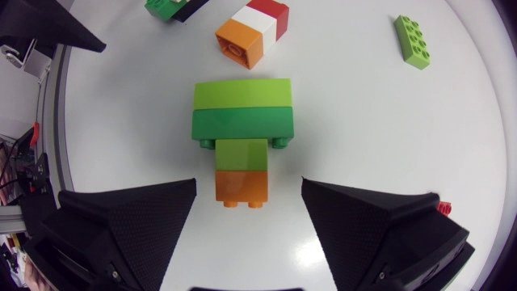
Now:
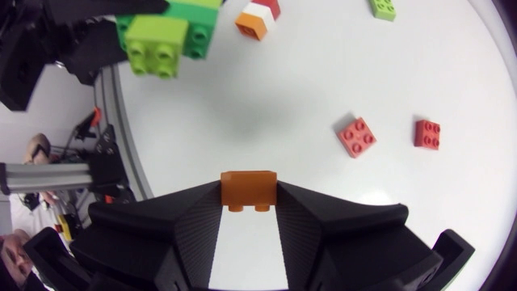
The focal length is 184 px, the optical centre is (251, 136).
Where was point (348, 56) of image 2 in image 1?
[373, 115]
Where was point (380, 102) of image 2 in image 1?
[399, 181]
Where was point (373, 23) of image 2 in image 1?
[403, 69]
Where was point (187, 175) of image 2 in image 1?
hidden
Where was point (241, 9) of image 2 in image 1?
[232, 14]
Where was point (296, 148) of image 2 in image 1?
[285, 242]
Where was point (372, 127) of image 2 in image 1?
hidden
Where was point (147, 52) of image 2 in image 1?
moved
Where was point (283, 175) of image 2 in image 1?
[263, 271]
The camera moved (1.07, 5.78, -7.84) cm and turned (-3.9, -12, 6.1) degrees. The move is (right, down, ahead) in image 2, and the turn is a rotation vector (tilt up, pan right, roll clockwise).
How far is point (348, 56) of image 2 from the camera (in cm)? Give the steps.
In image 1: (373, 115)
Lens distortion: too large to triangulate
Estimated depth ≈ 18.7 cm
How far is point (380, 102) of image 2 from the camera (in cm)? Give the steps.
In image 1: (399, 181)
Lens distortion: too large to triangulate
Estimated depth ≈ 17.4 cm
